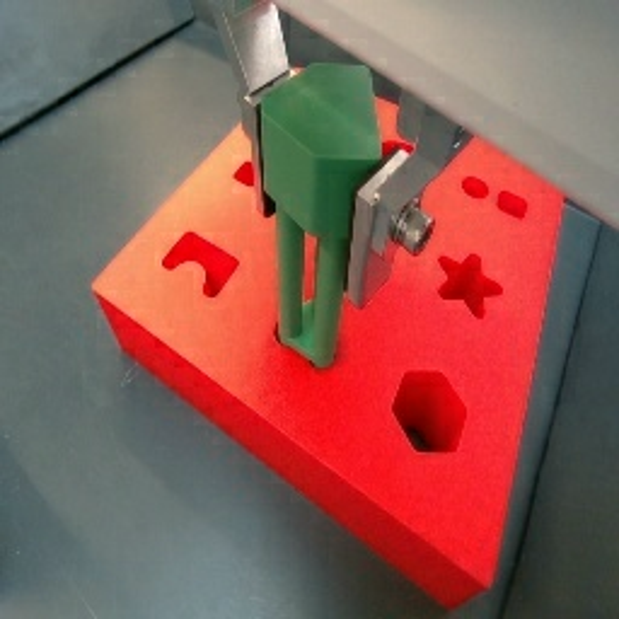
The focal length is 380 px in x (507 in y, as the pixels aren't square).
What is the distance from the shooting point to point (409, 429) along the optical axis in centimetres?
22.9

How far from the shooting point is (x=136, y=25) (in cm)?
43.8

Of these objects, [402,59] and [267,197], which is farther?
[267,197]

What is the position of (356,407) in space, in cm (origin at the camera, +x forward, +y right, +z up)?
(18.3, 2.6, -3.6)

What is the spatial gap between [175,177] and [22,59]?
195 mm

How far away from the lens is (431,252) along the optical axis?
0.23 m

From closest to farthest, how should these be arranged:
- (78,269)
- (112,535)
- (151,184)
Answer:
(112,535), (78,269), (151,184)

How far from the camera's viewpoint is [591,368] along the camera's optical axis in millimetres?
237

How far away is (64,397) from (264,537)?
0.479 ft

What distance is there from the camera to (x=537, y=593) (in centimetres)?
18.0

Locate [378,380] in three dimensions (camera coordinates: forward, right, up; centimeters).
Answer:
(19.0, 3.8, -2.7)

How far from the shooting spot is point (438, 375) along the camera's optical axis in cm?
19.4

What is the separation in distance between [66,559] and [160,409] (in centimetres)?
7.4

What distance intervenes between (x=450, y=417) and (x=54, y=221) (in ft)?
1.06

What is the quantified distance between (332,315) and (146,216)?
0.22 meters

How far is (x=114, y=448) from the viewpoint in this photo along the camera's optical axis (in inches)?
8.85

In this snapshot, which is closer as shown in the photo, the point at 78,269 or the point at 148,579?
the point at 148,579

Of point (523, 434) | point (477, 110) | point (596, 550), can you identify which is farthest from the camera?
point (523, 434)

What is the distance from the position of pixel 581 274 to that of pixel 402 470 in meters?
0.22

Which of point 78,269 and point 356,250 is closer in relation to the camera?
point 356,250

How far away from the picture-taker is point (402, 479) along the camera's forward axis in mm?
167

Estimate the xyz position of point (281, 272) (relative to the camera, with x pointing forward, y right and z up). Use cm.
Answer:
(16.5, -0.9, 1.2)

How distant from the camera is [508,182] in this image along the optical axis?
264 millimetres
